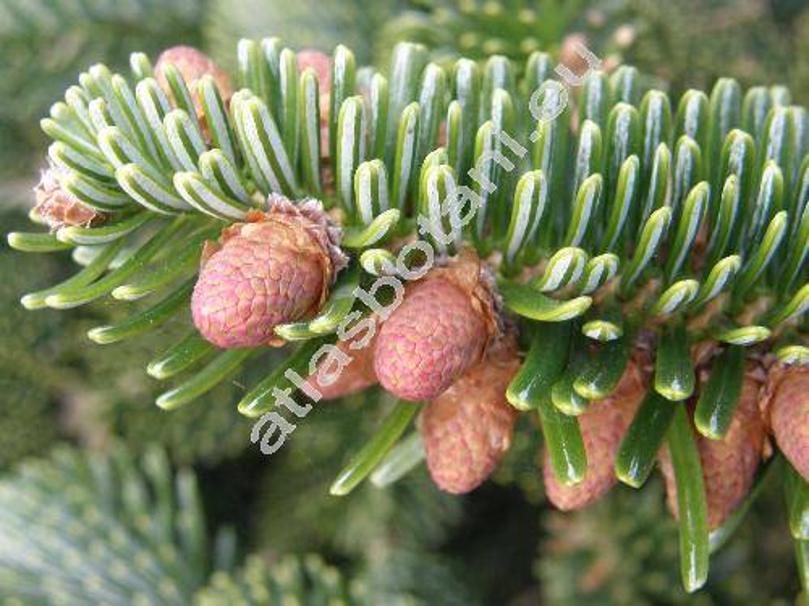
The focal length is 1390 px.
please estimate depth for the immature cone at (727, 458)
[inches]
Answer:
Depth: 3.9 inches.
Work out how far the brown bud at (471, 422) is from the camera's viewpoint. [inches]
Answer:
About 3.9 inches from the camera.
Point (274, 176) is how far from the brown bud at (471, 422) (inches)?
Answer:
That's roughly 0.9 inches.
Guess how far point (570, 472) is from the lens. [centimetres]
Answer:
Point (570, 472) sits about 9.1 centimetres away.
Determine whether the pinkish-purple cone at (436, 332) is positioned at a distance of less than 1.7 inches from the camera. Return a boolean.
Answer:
False
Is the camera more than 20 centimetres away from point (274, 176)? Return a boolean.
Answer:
False
